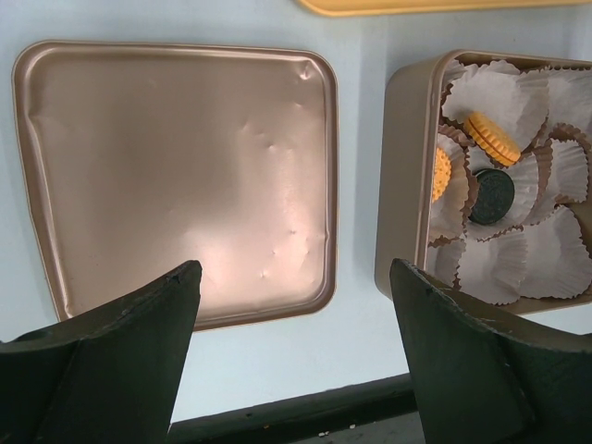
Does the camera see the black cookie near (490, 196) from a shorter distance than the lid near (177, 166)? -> nope
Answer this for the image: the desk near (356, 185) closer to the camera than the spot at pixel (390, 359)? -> yep
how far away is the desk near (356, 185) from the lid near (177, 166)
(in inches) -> That's roughly 5.1 inches.
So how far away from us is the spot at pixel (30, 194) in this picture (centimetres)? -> 20.9 centimetres.
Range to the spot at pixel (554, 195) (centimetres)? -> It's roughly 30.2 centimetres from the lens.
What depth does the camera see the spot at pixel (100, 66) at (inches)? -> Roughly 8.1 inches.
